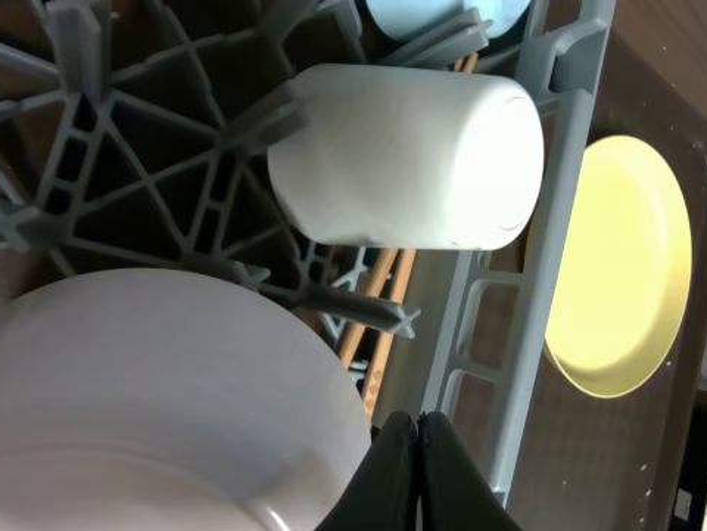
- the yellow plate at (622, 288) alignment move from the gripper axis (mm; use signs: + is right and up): 167, -109
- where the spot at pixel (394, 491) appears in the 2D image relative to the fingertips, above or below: below
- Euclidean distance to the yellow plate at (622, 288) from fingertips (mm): 327
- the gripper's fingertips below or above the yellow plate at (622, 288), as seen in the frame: below
